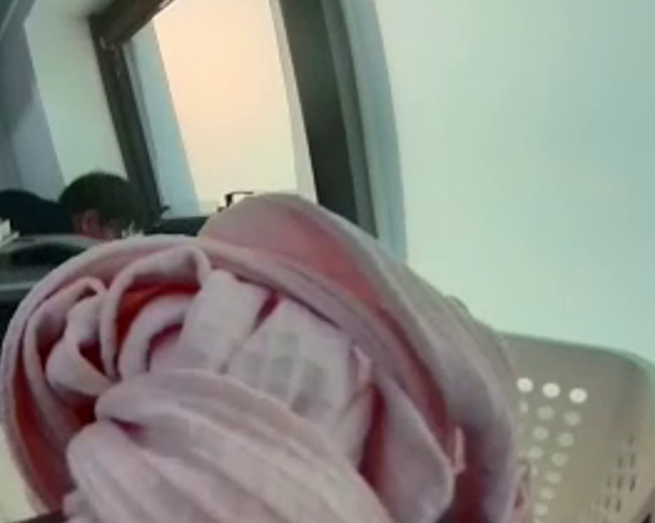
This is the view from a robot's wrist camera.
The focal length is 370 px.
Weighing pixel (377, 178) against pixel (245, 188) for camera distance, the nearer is pixel (377, 178).
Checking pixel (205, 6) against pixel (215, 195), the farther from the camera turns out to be pixel (215, 195).
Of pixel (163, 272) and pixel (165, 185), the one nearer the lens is pixel (163, 272).
